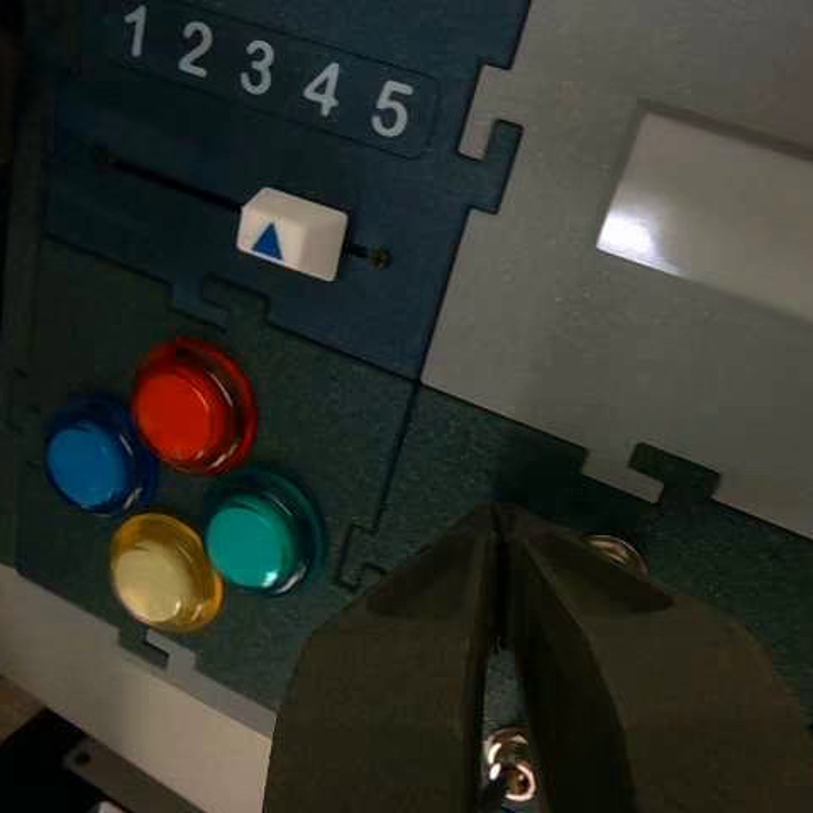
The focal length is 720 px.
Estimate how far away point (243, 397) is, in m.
0.16
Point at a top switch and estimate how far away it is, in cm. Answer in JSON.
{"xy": [293, 229], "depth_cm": 13.8}
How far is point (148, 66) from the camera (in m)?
0.14
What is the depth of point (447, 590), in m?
0.10
